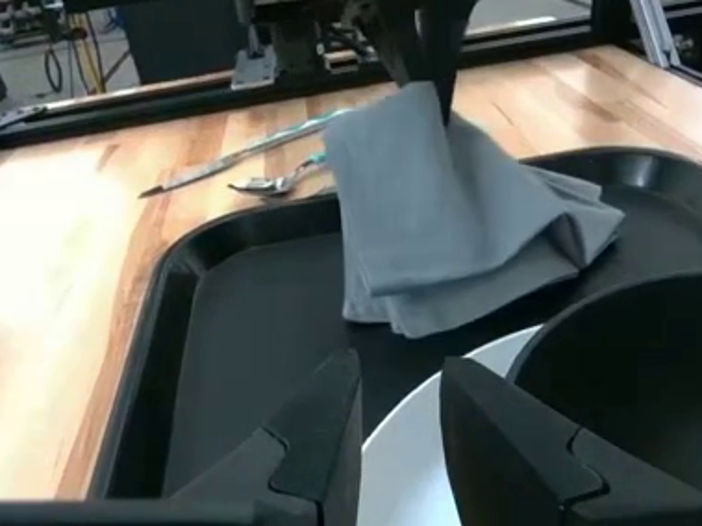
For this photo, is the point at (273, 19) or the point at (137, 254) closer to the camera?
point at (137, 254)
the depth at the point at (680, 300)? [centimeters] Leave out the unit.
20.2
Depth reading at the point at (56, 373)? [centimeters] Leave out the unit.
34.2
Please tell me whether the point at (423, 15) or the point at (189, 112) is farther from the camera.
point at (189, 112)
